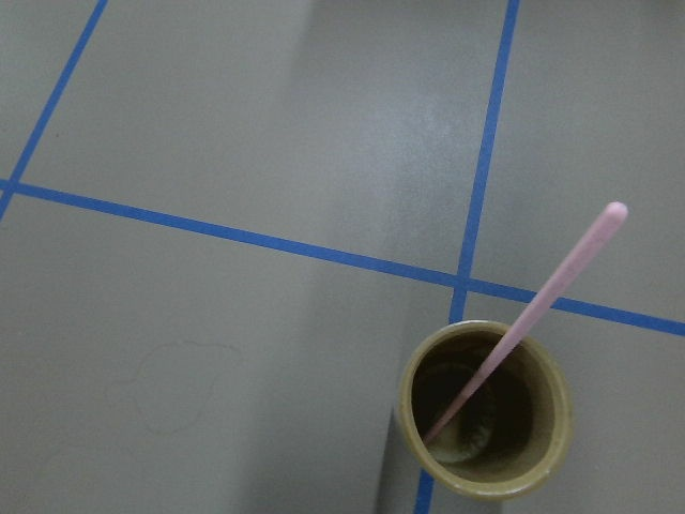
does pixel (524, 195) exceed 0.78 m in distance from the camera
Answer yes or no.
No
does the chopstick at (524, 322) exceed 0.15 m in distance from the camera
Answer yes or no.
Yes
does pixel (267, 156) exceed 0.2 m in distance from the camera
Answer yes or no.
Yes
does pixel (354, 411) exceed 0.2 m in distance from the camera
Answer yes or no.
Yes
does pixel (186, 47) exceed 0.9 m in distance from the camera
Answer yes or no.
No
